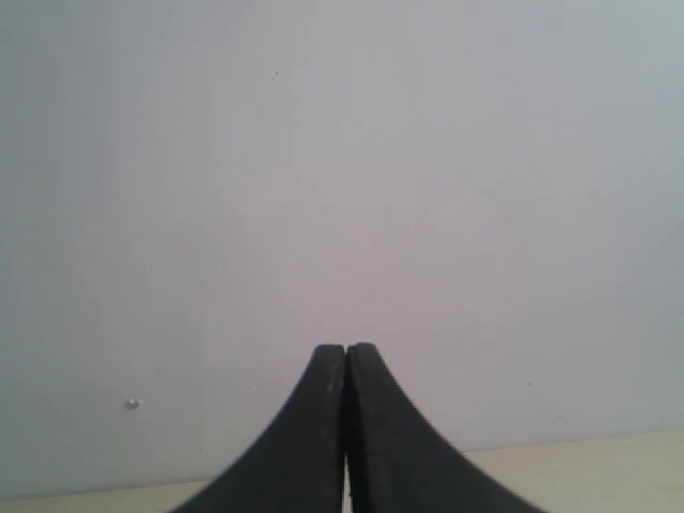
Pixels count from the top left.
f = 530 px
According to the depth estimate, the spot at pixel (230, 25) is 58.5 centimeters from the camera.
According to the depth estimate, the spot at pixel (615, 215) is 60.6 centimeters from the camera.
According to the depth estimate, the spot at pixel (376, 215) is 62.4 centimeters from the camera.
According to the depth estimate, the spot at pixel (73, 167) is 63.6 centimeters from the camera.
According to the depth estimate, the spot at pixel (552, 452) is 65.1 centimeters from the camera.
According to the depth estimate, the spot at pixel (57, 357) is 69.8 centimeters from the camera.
